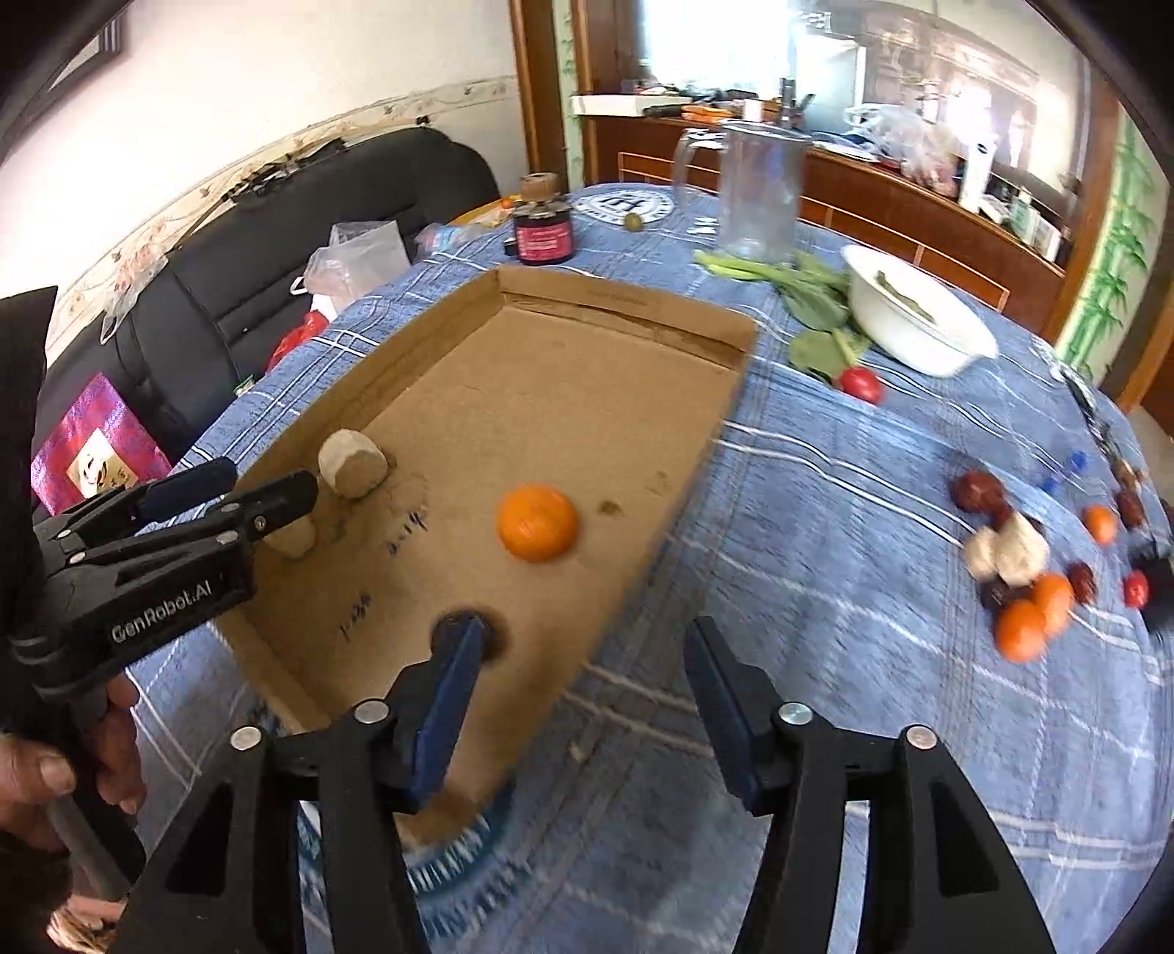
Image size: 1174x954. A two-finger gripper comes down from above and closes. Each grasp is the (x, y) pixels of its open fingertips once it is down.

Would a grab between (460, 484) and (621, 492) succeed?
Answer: No

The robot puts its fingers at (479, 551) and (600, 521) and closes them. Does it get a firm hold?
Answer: Yes

